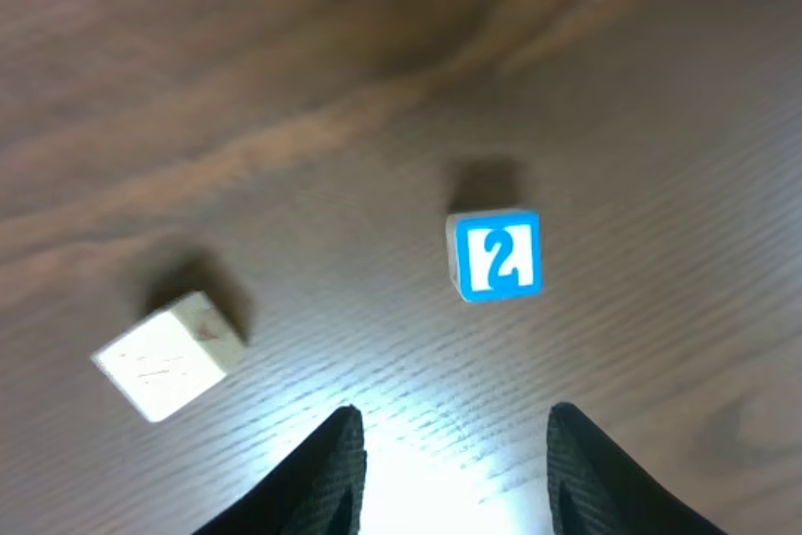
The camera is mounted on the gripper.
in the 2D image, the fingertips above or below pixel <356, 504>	Above.
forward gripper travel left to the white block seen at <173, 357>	6.3 centimeters.
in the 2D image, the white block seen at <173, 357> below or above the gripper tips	Above.
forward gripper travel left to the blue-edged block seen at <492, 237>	8.6 centimeters.
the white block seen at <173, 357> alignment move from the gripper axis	9.4 centimeters to the left, then 2.5 centimeters down.
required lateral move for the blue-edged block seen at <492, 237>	Right.
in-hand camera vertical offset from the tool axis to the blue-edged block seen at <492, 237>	1.0 centimeters up.
